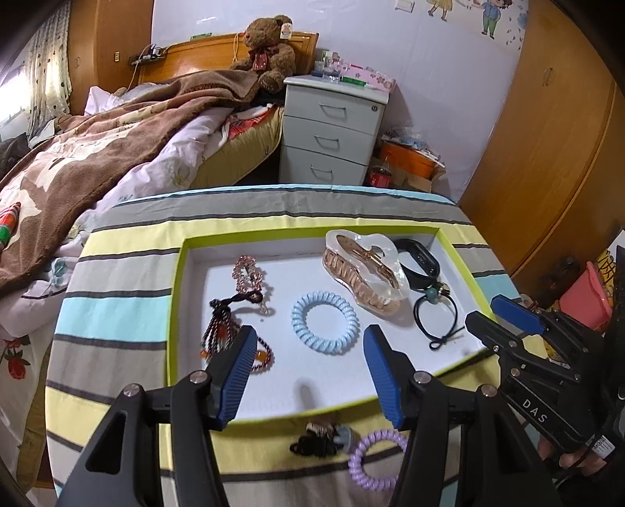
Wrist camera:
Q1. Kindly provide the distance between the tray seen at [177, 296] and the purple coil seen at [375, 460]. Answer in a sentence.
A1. The straight-line distance between the tray seen at [177, 296] and the purple coil seen at [375, 460] is 192mm.

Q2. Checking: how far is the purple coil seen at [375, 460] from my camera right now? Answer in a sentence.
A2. The camera sees the purple coil seen at [375, 460] at a depth of 128mm.

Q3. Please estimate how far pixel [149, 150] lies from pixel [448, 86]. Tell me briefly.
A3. Pixel [448, 86] lies at a distance from pixel [149, 150] of about 1361mm.

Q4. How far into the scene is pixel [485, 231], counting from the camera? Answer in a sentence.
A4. By my estimate, pixel [485, 231] is 864mm from the camera.

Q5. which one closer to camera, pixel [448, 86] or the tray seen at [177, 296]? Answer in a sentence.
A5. Depth-wise, of pixel [448, 86] and the tray seen at [177, 296], the nearer is the tray seen at [177, 296].

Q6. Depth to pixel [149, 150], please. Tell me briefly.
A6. The depth of pixel [149, 150] is 485mm.

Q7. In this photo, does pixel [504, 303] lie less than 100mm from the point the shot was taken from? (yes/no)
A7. No.

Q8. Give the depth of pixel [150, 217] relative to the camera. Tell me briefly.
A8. Pixel [150, 217] lies at roughly 248mm from the camera.

